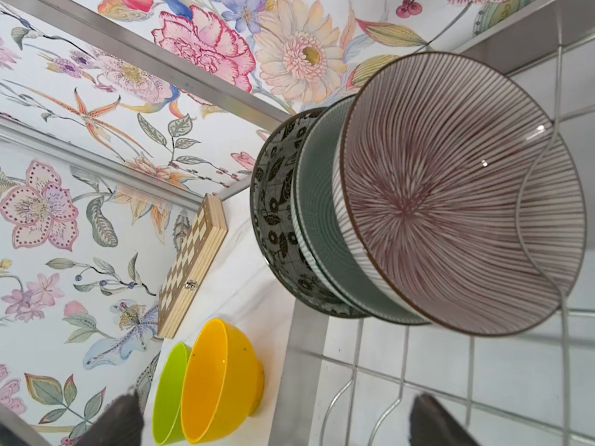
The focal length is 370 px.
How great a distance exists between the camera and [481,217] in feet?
0.629

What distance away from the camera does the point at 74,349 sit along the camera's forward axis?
2.360 feet

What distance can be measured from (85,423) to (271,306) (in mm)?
554

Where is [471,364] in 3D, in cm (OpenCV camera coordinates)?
(9.5, 7.3, 21.8)

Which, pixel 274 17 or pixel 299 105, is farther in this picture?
pixel 299 105

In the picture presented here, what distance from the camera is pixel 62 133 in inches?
27.03

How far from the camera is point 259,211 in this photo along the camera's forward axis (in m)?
0.199

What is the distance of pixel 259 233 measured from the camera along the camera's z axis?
0.197 metres

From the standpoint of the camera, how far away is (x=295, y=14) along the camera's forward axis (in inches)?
13.75

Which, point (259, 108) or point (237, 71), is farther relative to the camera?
point (237, 71)

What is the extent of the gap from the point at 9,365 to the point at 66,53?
1.788ft

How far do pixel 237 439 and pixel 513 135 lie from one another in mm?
375

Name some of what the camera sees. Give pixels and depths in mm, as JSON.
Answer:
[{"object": "racked pink-striped bowl", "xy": [460, 194], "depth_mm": 199}]

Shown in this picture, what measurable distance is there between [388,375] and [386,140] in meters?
0.155

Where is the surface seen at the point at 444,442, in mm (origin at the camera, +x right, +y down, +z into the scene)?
(30, 42, 82)

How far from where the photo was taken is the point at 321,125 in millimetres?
183

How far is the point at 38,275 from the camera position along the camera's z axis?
0.697 meters
